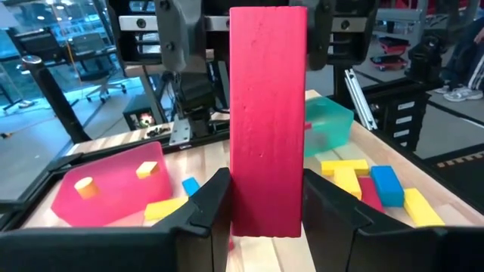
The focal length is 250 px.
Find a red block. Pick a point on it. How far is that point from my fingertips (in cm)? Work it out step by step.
Where the fingertips would meet: at (267, 181), depth ~ 11.0 cm
Red block: at (268, 29), depth ~ 9.2 cm
Ahead = object depth - fingertip depth = 9.2 - 11.0 = -1.8 cm
Right of the fingertips ~ -0.1 cm
Down from the fingertips ~ -6.0 cm
Distance = sqrt(ahead**2 + right**2 + down**2) = sqrt((-1.8)**2 + (-0.1)**2 + (-6.0)**2) = 6.3 cm
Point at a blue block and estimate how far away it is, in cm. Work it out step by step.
Pixel: (387, 183)
Edge pixels: (380, 165), (396, 206)
Span in the image = sqrt((396 - 380)**2 + (206 - 165)**2) = 44 px
Actual span ~ 6.5 cm
Depth = focal length * actual span / span in the image = 250 * 6.5 / 44 = 36.9 cm
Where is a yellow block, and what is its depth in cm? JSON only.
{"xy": [422, 214], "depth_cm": 31.6}
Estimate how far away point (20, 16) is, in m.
3.264
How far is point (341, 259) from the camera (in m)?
0.067
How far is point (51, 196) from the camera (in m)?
0.530
